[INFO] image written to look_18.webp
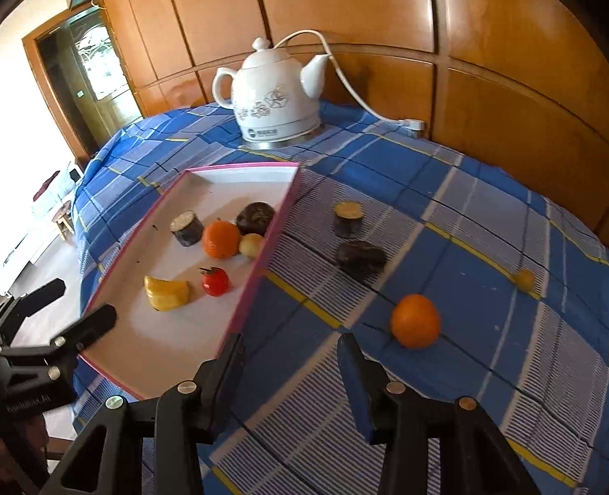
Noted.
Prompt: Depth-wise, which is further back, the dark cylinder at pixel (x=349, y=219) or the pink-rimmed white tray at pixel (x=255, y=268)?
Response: The dark cylinder

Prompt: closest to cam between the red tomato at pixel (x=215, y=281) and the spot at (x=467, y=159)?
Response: The red tomato at pixel (x=215, y=281)

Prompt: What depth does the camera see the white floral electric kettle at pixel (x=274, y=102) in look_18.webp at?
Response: 34.7 cm

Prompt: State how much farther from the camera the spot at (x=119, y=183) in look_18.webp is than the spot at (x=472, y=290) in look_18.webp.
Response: 27.7 cm

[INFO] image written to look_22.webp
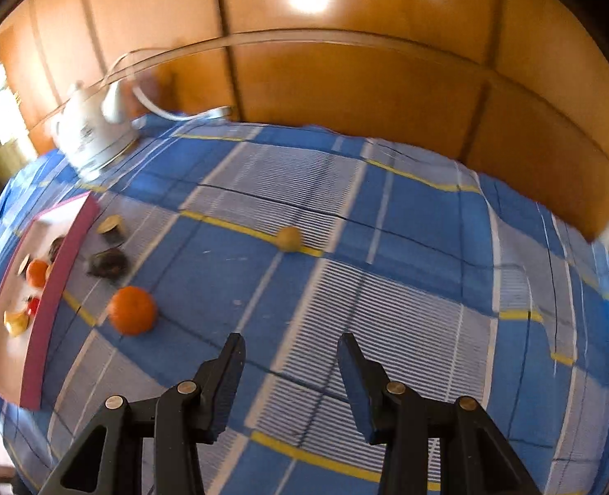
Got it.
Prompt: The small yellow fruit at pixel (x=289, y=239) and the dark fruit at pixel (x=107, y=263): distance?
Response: 17.4 cm

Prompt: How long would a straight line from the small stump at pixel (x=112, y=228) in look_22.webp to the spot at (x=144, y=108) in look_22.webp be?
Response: 41.8 cm

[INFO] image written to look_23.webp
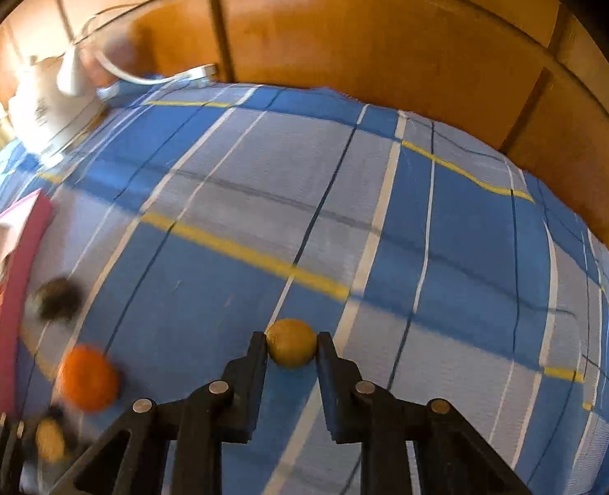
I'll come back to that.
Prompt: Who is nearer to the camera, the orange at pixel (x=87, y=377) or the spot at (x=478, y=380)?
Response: The orange at pixel (x=87, y=377)

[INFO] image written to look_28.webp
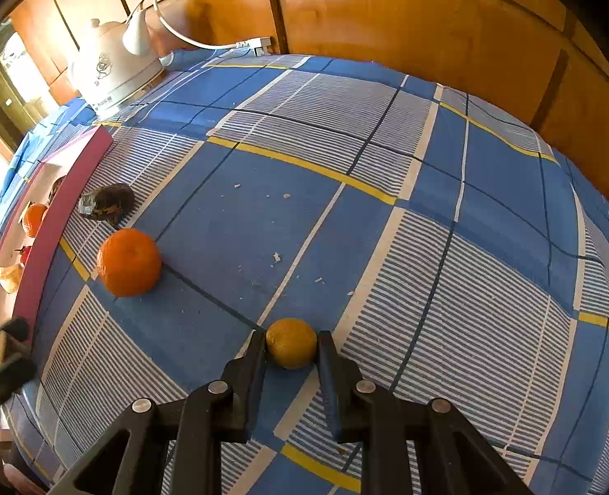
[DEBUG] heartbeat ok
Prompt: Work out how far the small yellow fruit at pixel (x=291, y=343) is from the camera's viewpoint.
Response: 10.4 cm

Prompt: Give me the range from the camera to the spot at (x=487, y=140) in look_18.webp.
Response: 32.7 cm

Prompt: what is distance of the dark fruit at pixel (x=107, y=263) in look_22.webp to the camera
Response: 18.2 cm

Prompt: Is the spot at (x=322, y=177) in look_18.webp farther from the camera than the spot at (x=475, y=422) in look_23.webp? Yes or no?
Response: Yes

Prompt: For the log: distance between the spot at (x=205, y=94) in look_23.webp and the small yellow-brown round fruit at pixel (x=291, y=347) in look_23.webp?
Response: 31.4 cm

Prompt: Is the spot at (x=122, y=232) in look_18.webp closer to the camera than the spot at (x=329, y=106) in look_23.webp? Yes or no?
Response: No

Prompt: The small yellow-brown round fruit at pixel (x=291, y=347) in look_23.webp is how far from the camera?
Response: 10.3 cm

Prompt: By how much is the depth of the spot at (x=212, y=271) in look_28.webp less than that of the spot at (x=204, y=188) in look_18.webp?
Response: 21.5 cm

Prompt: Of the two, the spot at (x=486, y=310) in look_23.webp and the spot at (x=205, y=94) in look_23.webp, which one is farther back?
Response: The spot at (x=205, y=94) in look_23.webp

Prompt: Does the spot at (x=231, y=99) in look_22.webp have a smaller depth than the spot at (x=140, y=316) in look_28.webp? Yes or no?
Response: No

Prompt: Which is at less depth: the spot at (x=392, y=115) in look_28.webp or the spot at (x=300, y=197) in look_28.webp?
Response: The spot at (x=300, y=197) in look_28.webp

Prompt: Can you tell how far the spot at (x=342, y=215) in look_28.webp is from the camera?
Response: 15.3 cm

